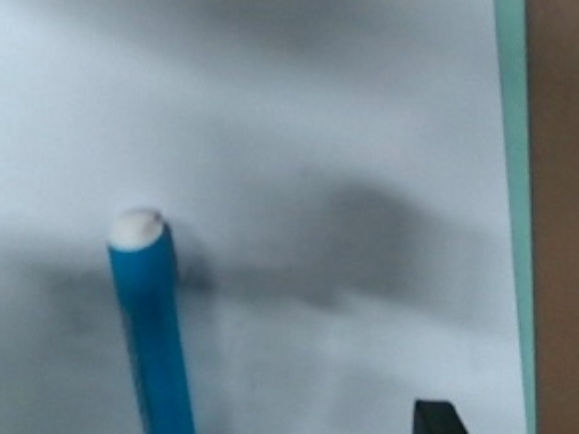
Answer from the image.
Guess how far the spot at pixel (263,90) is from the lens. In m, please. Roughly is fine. roughly 0.20 m
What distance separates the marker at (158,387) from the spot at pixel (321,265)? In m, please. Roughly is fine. roughly 0.06 m
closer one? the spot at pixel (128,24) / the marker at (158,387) the spot at pixel (128,24)
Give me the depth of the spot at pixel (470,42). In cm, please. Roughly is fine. roughly 19 cm
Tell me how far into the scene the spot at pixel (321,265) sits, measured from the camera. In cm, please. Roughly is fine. roughly 22 cm
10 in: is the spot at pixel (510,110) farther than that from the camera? no
